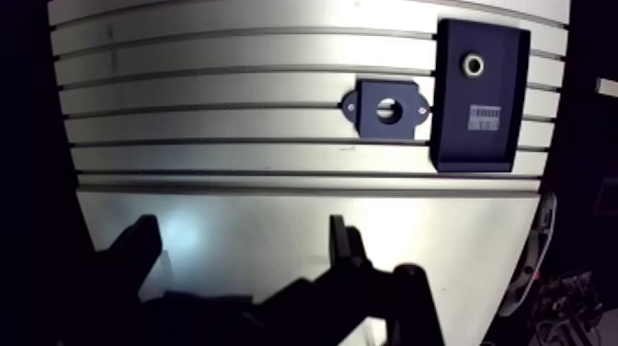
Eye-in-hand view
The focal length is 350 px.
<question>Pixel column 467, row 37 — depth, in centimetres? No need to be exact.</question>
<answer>Maybe 40 cm.</answer>
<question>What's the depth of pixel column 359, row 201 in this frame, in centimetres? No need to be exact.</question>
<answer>It's roughly 51 cm from the lens.</answer>
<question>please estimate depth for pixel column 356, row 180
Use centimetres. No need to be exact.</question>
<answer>About 51 cm from the camera.</answer>
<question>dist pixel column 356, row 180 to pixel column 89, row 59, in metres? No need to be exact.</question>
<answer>roughly 0.45 m</answer>
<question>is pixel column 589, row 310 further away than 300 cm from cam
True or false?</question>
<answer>false</answer>
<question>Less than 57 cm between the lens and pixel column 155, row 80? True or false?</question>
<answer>true</answer>
